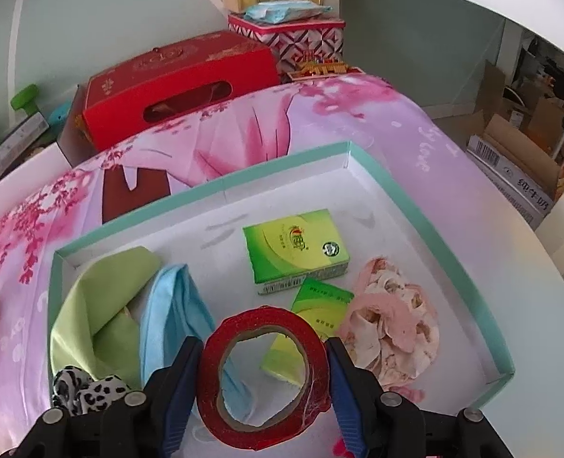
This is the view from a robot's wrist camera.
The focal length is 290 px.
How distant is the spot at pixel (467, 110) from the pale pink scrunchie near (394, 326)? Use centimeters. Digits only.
162.3

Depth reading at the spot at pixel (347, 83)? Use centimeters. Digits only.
39.8

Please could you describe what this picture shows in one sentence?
A black gripper holds a red ring over a white tray containing small green boxes, pieces of fabric and a scrunchie, on a table with a pink floral cover.

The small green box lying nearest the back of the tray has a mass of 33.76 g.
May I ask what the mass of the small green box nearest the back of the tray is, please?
33.76 g

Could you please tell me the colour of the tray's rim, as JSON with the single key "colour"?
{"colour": "teal"}

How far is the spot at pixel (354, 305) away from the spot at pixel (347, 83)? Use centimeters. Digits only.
38.0

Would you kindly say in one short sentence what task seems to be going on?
The gripper seems to be picking up or placing a red ring-shaped object at the tray.

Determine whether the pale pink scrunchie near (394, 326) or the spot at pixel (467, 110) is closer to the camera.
pale pink scrunchie near (394, 326)

